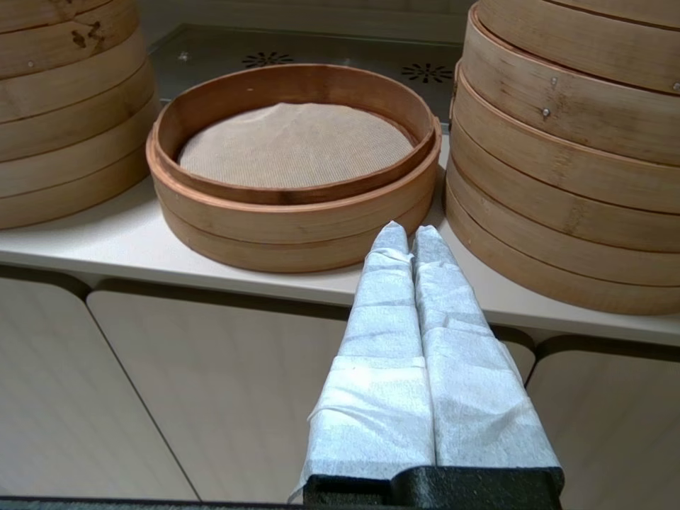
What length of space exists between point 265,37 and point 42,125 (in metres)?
0.490

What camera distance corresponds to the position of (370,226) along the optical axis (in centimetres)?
36.6

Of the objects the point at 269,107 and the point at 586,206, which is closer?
the point at 586,206

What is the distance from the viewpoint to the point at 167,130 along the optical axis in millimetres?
429

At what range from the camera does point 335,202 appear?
0.343 m

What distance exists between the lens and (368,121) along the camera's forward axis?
0.485 m

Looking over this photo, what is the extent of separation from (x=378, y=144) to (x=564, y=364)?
25.9cm

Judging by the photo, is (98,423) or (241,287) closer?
(241,287)

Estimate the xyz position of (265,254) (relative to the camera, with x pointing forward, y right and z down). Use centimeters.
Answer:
(36.4, -5.7, 0.0)

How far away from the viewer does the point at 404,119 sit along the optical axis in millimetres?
473

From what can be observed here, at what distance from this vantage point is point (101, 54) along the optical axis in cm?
40.4

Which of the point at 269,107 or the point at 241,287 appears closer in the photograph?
the point at 241,287

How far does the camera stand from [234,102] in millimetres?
506

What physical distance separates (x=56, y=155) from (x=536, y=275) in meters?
0.413

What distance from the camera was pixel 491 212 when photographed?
347 millimetres

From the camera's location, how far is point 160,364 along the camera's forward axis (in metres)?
0.488

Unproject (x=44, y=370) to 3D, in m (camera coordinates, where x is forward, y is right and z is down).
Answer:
(0.554, -0.343, 0.135)

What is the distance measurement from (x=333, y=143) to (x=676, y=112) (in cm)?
29.0

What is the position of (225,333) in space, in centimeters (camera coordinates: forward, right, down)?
(42.5, -10.3, 7.2)

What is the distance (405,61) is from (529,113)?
19.15 inches

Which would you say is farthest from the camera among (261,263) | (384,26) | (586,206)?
(384,26)

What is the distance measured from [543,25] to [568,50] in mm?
20

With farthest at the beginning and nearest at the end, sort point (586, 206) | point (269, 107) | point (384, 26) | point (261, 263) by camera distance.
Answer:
point (384, 26)
point (269, 107)
point (261, 263)
point (586, 206)
